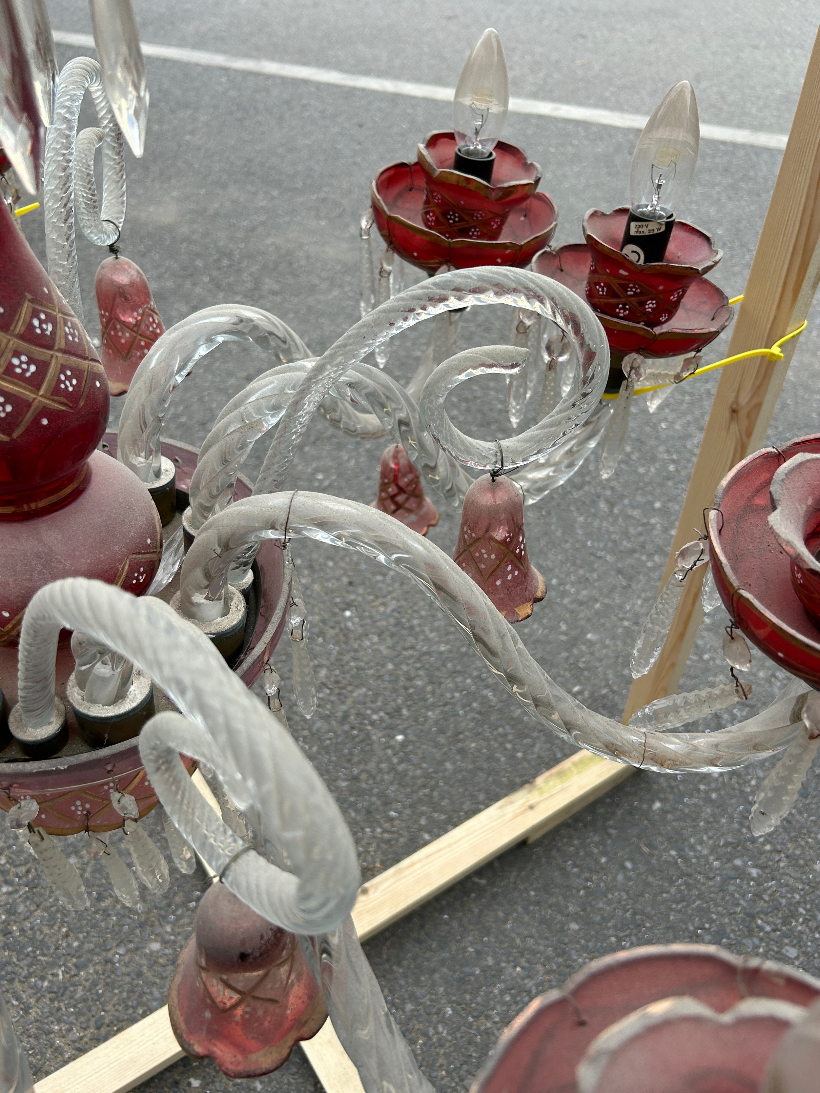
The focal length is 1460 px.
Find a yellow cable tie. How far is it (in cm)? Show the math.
Location: (728, 360)
Edge pixels: (604, 397), (807, 325)
Size in the image = √((807 − 604)² + (397 − 325)²) = 215 px
Real size ≈ 13.8 cm
Distance from the camera = focal length × real size / size in the image = 1460 × 13.8 / 215 = 93.7 cm
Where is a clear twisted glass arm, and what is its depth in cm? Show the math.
Location: (470, 621)
Edge pixels: (213, 517), (760, 758)
Size in the image = √((760 − 213)² + (758 − 517)²) = 598 px
Real size ≈ 25.5 cm
Distance from the camera = focal length × real size / size in the image = 1460 × 25.5 / 598 = 62.3 cm
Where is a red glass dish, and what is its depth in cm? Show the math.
Location: (641, 337)
Edge pixels: (531, 267), (715, 337)
Size in the image = √((715 − 531)² + (337 − 267)²) = 197 px
Real size ≈ 11.0 cm
Distance from the camera = focal length × real size / size in the image = 1460 × 11.0 / 197 = 81.5 cm
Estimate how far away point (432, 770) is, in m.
1.334
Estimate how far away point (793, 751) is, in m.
0.653
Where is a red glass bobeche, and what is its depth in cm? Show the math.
Location: (462, 209)
Edge pixels: (373, 202), (554, 215)
Size in the image = √((554 − 373)² + (215 − 202)²) = 181 px
Real size ≈ 9.9 cm
Distance from the camera = focal length × real size / size in the image = 1460 × 9.9 / 181 = 79.9 cm
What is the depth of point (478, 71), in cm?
80.8
